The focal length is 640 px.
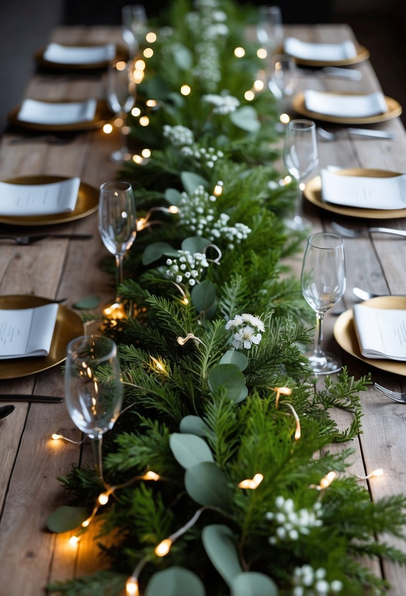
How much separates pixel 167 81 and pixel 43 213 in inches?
32.6

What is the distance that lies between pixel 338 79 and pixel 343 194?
1.06 metres

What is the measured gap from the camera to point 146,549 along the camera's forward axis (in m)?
0.72

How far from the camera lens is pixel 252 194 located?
154cm

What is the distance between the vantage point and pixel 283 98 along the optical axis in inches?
84.1

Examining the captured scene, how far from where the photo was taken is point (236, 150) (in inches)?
73.2

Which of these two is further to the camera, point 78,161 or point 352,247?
point 78,161

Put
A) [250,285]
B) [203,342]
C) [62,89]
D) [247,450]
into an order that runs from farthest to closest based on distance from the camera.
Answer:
[62,89], [250,285], [203,342], [247,450]

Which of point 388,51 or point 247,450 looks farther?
point 388,51

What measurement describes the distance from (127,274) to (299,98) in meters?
1.20

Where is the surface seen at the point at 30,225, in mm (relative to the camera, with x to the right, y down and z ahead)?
(-428, -180, 1574)

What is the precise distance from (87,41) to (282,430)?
8.59 feet

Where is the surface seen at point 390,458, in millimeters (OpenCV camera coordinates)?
(279, 238, 944)

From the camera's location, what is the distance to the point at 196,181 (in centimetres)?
156

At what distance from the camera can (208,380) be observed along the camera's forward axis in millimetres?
918

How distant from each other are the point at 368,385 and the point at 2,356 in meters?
0.64

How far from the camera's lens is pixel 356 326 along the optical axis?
46.7 inches

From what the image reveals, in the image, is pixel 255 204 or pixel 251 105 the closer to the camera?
pixel 255 204

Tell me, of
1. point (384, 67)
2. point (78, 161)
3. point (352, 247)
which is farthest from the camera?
point (384, 67)

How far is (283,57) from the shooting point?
205cm

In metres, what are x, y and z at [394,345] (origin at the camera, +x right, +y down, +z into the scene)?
(0.34, 0.09, 1.14)

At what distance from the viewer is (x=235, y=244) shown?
1345 mm

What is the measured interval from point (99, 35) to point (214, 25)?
24.7 inches
